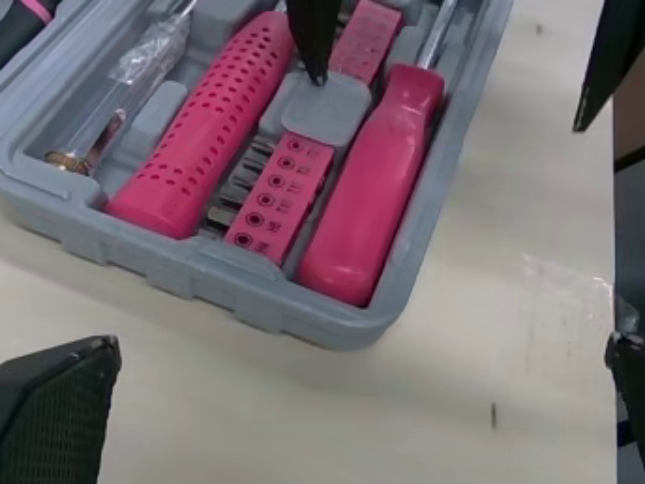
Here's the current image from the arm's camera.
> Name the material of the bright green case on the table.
The case is grey, apparently plastic.
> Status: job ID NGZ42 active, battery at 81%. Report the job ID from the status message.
NGZ42
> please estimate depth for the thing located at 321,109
8.3 inches
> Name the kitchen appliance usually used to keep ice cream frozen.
A freezer
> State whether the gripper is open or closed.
The gripper is open.
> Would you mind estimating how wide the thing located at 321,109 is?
0.9 inches
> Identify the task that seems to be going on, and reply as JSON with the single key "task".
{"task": "handling or picking items from a tool kit"}
